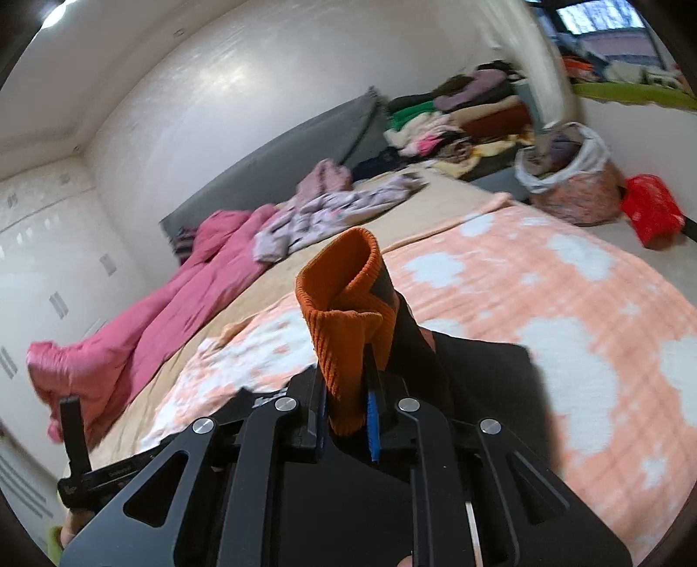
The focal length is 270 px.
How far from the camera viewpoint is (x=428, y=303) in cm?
40.4

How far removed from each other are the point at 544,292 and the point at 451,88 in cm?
166.3

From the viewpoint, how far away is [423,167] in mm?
1382

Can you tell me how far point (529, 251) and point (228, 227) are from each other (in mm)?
1752

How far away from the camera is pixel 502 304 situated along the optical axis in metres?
0.32

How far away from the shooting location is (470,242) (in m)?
0.49

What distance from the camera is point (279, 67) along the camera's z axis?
162.0cm

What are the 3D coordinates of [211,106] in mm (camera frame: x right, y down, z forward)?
(-1184, -1583, 1732)

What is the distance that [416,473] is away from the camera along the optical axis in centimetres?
5.0

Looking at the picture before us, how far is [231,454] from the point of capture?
2.38 inches

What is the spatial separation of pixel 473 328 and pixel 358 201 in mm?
764

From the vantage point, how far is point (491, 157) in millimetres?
1230

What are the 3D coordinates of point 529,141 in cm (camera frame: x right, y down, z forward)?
(109.9, -86.6, 114.7)

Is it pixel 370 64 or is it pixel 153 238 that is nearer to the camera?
pixel 370 64

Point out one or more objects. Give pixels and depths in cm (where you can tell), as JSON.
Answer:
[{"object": "ribbed orange cuff", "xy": [344, 314]}, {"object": "lilac garment", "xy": [323, 214], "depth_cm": 103.1}]

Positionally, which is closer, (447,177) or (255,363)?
(255,363)

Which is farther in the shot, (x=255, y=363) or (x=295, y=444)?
(x=255, y=363)

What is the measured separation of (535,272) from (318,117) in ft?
6.70
